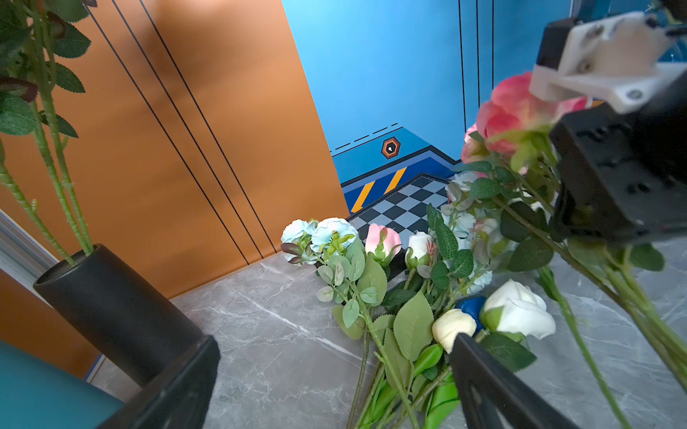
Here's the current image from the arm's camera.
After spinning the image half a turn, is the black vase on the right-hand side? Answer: Yes.
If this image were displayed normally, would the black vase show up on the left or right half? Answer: Left.
